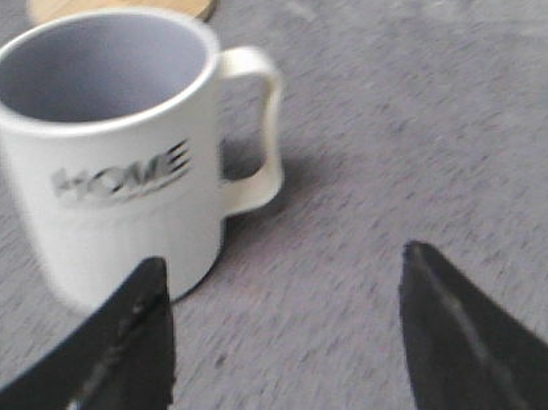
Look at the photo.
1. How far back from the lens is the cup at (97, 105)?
26.2 centimeters
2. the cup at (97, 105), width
10.5 centimeters
